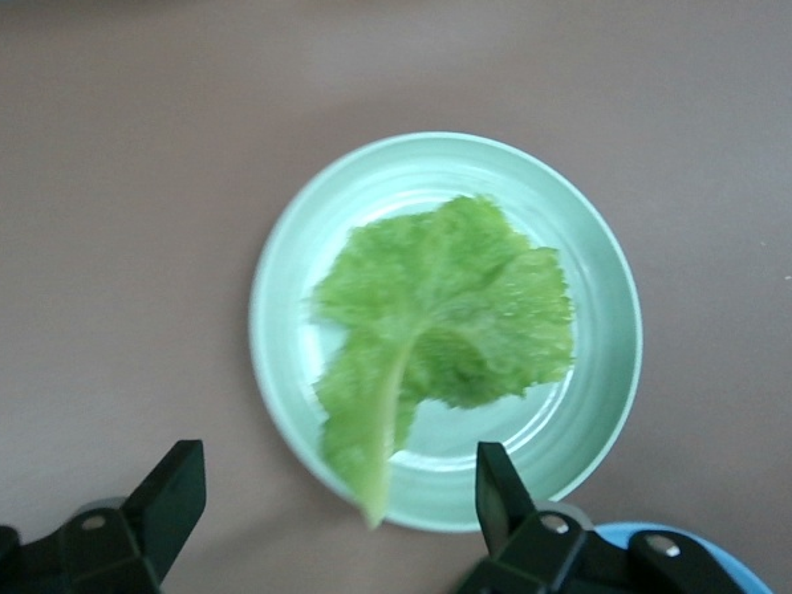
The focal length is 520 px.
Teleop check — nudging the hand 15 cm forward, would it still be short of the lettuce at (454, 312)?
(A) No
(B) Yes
A
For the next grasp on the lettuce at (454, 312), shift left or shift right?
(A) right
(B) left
A
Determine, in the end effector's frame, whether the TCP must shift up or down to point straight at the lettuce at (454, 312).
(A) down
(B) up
B
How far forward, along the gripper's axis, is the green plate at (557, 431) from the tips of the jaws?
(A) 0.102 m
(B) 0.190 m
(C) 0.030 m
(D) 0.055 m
A
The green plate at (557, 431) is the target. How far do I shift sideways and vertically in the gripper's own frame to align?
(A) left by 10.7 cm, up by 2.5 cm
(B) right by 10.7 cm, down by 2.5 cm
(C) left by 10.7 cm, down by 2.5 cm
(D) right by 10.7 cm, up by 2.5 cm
B
